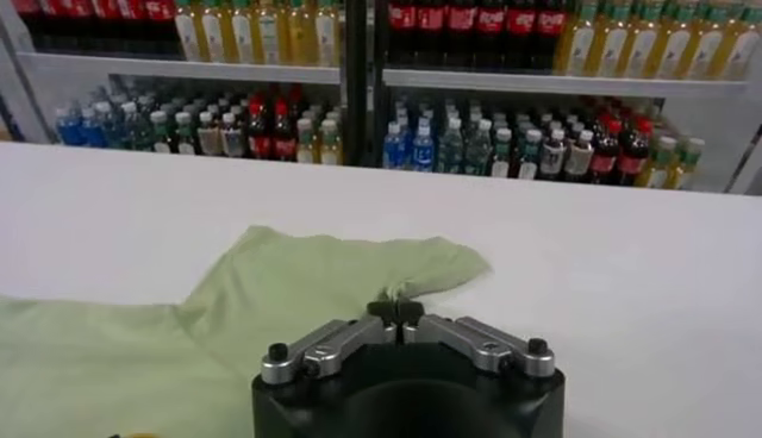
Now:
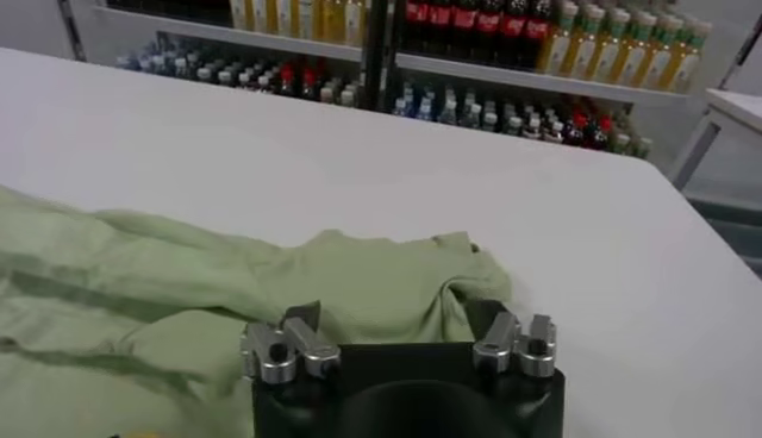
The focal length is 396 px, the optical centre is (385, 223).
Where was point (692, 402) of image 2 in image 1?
out of view
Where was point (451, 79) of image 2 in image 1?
[451, 92]
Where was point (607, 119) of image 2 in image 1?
[646, 120]
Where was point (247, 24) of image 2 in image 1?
[201, 54]
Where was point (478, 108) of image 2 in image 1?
[487, 124]
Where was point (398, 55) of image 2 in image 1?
[384, 71]
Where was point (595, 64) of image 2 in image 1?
[628, 57]
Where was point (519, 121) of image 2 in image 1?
[539, 135]
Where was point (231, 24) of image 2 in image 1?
[183, 56]
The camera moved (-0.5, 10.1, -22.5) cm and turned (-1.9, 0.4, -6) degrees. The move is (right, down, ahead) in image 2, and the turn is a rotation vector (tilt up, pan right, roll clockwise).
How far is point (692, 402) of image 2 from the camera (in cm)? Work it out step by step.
In image 1: out of view, so can't triangulate
Depth ≈ 24.9 cm
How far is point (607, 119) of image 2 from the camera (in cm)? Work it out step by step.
In image 1: (646, 120)
Lens distortion: small
With the camera's turn undone = (646, 120) rotated by (1.9, -0.4, 6) degrees = (654, 134)
Parallax in x = 654 - 607 = 47 px
Pixels from centre = 654 - 385 = 269 px
Depth = (focal length * move right - pixels from centre * move ahead) / parallax = (396 * (-0.5) - 269 * (-22.5)) / 47 = (-198 - (-6052.5)) / 47 = 5854.5 / 47 = 124.6 cm
